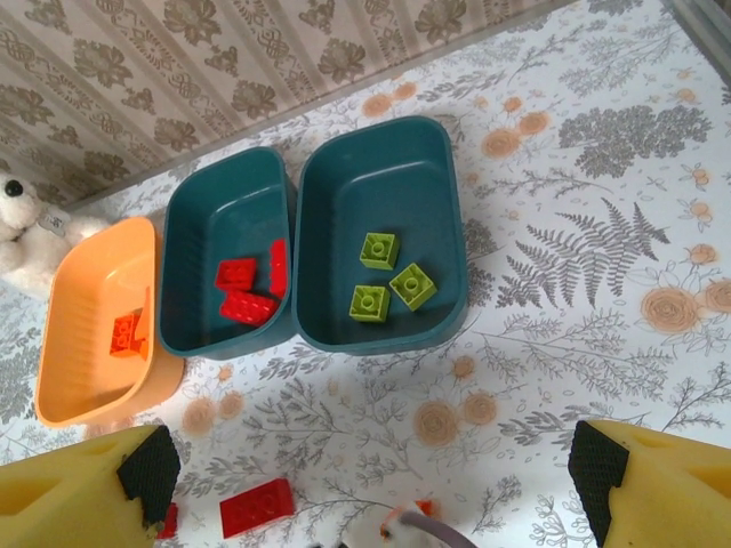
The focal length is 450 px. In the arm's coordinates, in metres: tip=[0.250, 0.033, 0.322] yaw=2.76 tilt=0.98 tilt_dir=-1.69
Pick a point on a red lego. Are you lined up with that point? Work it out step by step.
Red lego: at (255, 507)
Going straight down, the gripper lands at: (514, 489)
Offset right in the picture ≈ -0.225 m
Offset up in the picture ≈ -0.009 m
Picture right, in the arm's axes = (cos(yaw), sin(yaw)) = (cos(2.76), sin(2.76)) = (-0.928, 0.372)
Picture up, in the arm's axes = (-sin(yaw), cos(yaw)) = (-0.372, -0.928)
Move = offset right * picture right + offset up * picture up = -0.225 * (-0.928, 0.372) + (-0.009) * (-0.372, -0.928) = (0.212, -0.075) m
Goal = tip + move = (0.250, 0.033) + (0.212, -0.075) = (0.462, -0.042) m
Distance to move = sqrt(0.212^2 + (-0.075)^2) = 0.225 m
Lined up (within 0.02 m)? 0.225 >= 0.02, so no
